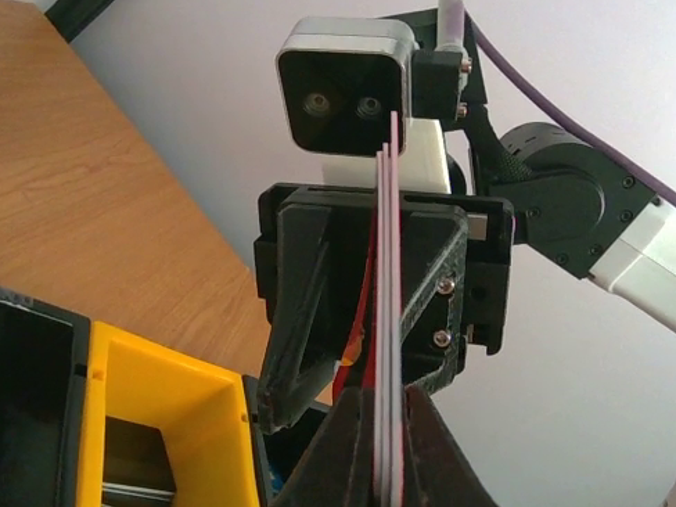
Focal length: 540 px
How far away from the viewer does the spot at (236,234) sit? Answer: 69.9 cm
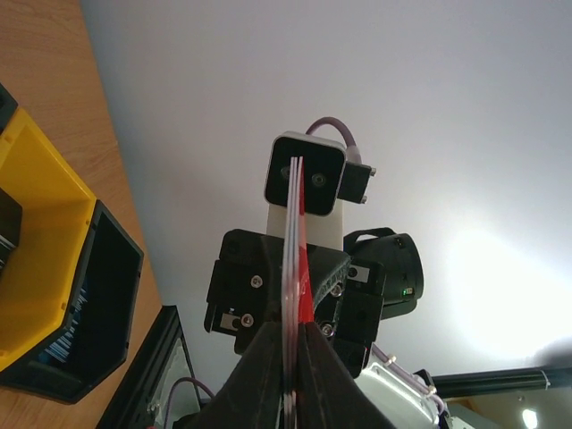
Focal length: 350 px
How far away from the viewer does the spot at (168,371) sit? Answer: 68.4 cm
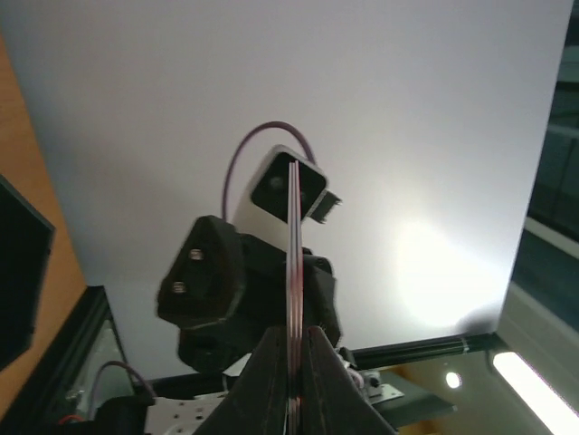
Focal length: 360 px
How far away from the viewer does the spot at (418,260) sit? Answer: 81.4 cm
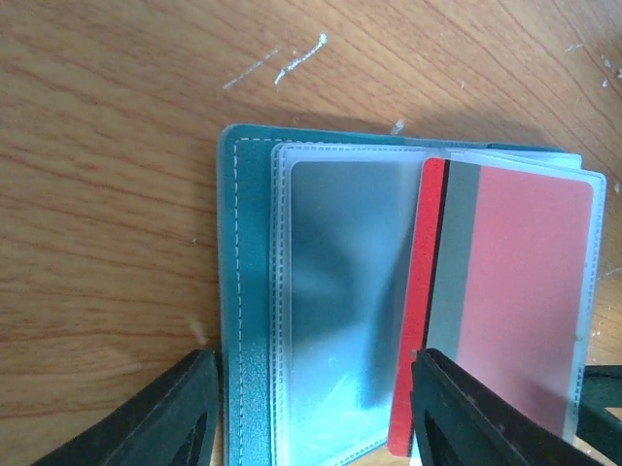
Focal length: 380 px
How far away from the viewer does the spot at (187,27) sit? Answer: 8.3 cm
